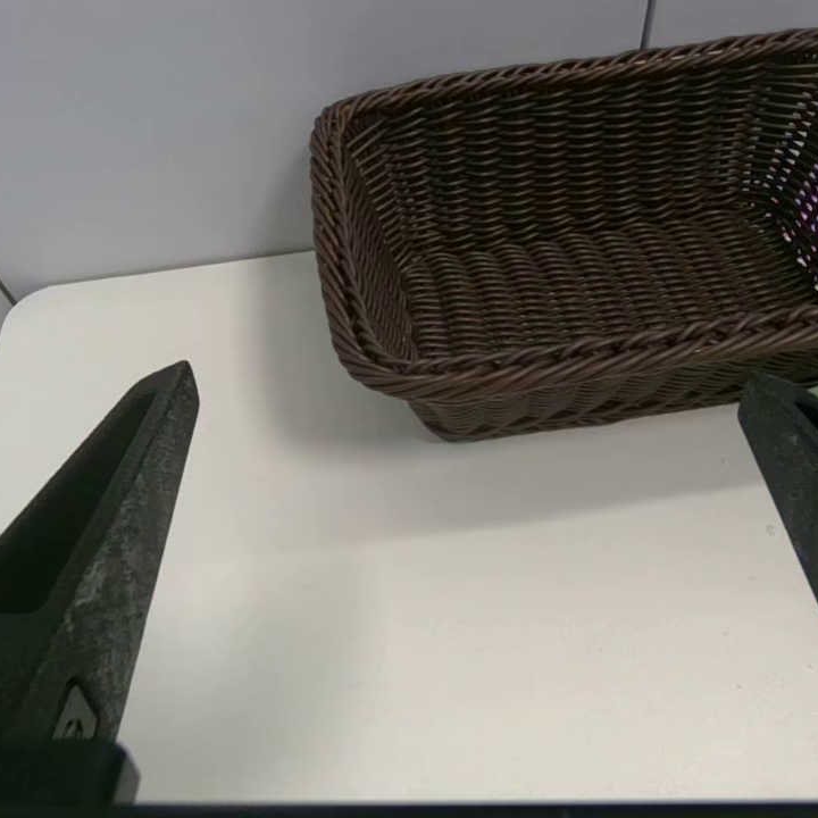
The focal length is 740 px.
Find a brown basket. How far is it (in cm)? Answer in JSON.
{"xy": [662, 227], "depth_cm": 44.4}
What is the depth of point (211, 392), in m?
0.41
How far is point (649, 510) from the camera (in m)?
0.35
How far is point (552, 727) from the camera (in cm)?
29.8
